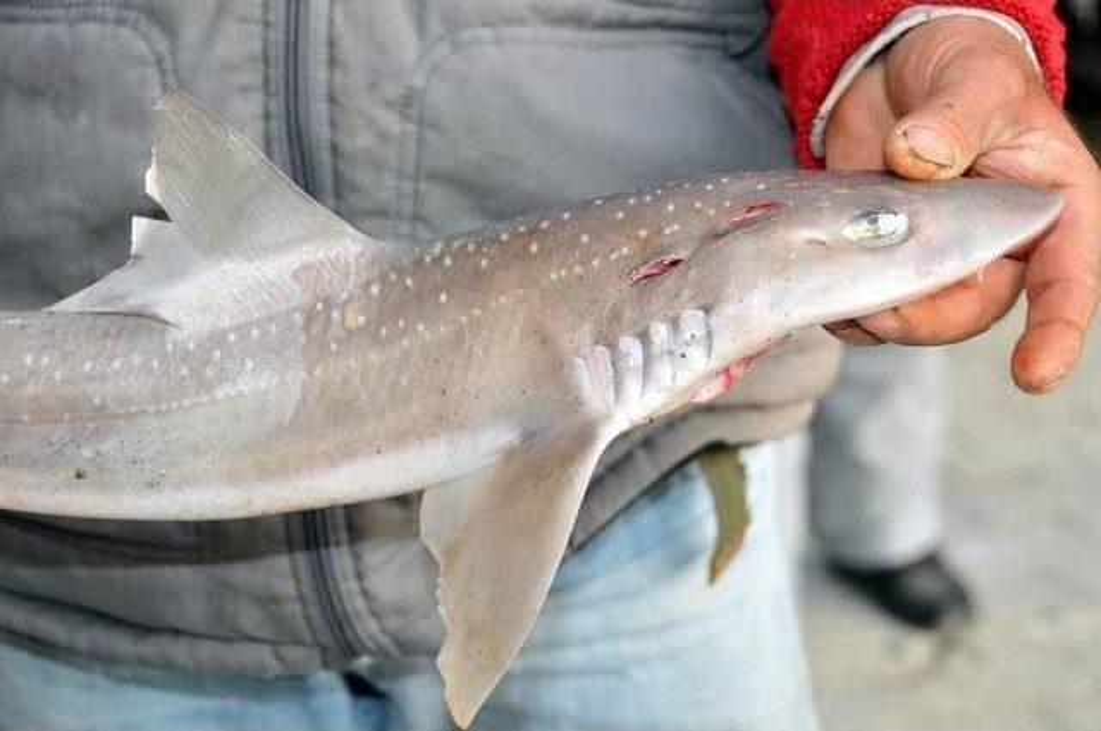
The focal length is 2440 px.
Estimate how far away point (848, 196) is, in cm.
175.4
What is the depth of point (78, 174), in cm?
196.7
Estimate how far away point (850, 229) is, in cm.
173.2
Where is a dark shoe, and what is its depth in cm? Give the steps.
Pixel: (912, 592)
Opposite edges: (830, 570), (972, 606)
Size in pixels = sqrt((972 - 830)^2 + (606 - 570)^2) = 146 px
Actual size: about 22.0 cm
Depth = focal length * actual size / size in pixels = 2440 * 22.0 / 146 = 367.7 cm
